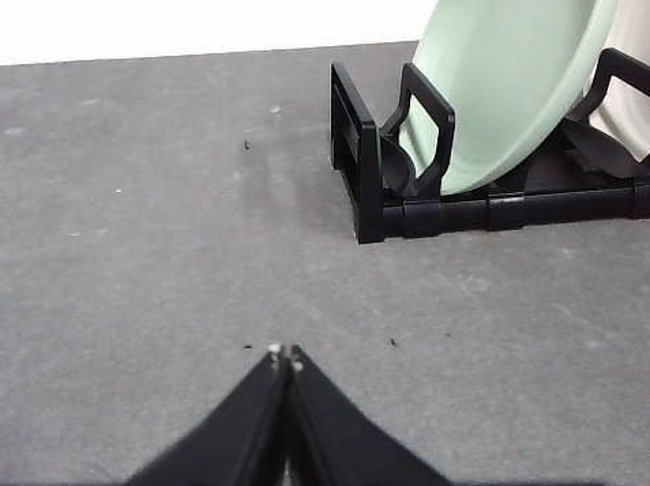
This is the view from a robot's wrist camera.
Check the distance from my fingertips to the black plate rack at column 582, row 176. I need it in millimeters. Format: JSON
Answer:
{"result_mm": 372}
